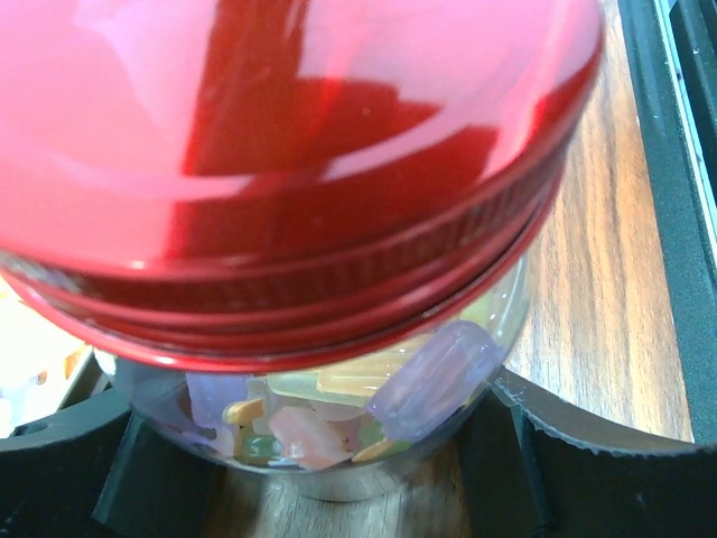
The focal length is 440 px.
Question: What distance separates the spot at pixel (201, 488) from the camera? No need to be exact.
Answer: Around 11 cm.

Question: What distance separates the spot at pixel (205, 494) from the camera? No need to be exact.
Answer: Around 12 cm.

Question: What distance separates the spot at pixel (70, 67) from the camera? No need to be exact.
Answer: Around 5 cm.

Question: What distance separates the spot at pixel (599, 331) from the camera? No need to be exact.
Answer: Around 16 cm.

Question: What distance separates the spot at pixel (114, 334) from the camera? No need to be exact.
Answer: Around 5 cm.

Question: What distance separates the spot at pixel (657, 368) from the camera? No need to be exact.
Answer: Around 15 cm.

